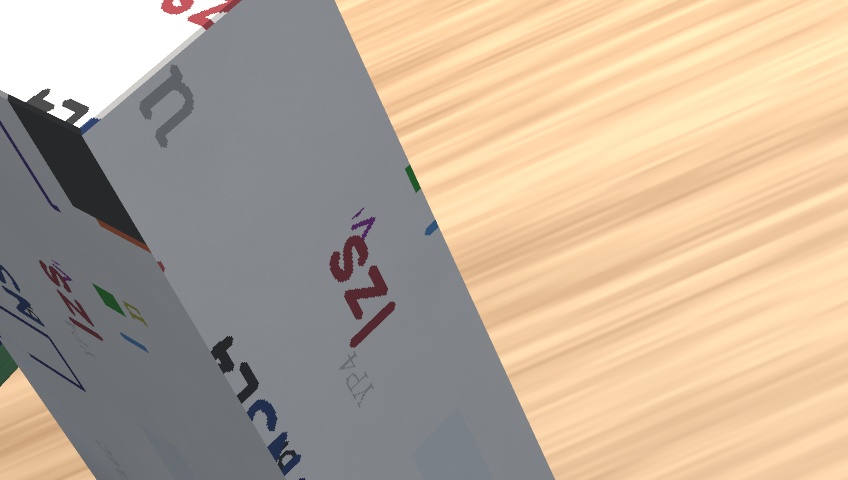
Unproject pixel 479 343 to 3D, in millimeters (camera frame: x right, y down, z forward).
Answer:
(13, 24, 454)

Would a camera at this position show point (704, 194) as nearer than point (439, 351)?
No

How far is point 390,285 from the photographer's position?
428mm

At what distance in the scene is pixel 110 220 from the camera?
386 mm

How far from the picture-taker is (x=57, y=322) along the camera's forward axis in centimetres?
47.8

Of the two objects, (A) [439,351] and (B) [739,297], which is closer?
(A) [439,351]

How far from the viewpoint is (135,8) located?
387 millimetres

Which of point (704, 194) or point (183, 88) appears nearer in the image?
point (183, 88)

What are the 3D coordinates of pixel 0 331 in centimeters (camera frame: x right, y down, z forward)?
(-11.4, 2.5, 53.3)

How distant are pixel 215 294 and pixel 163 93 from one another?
0.150 ft

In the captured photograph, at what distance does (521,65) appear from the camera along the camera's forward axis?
2.218 feet

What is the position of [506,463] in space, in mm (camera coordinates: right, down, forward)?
(20, 54, 473)

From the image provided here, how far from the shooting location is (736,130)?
2.012 ft

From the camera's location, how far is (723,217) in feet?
1.925

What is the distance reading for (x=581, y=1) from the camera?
691mm

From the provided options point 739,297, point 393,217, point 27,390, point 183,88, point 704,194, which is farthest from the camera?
point 27,390

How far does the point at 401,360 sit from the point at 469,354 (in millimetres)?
21

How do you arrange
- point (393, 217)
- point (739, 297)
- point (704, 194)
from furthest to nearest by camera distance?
point (704, 194) → point (739, 297) → point (393, 217)

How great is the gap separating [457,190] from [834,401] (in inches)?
6.44

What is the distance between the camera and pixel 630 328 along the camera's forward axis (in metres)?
0.566

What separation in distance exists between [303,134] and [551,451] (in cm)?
17.5

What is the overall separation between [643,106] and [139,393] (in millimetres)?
233
